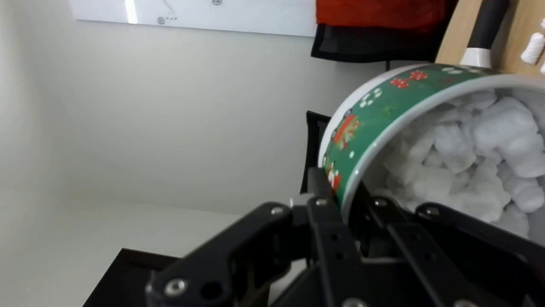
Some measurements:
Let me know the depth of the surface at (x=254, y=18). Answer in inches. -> 51.6 inches.
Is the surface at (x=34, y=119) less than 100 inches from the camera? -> Yes.
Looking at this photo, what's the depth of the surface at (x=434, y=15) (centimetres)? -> 103.0 centimetres.
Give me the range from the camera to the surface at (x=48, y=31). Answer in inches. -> 57.9 inches.
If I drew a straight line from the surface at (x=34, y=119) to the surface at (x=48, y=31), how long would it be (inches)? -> 20.6 inches.
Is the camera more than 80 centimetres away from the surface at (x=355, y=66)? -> Yes.
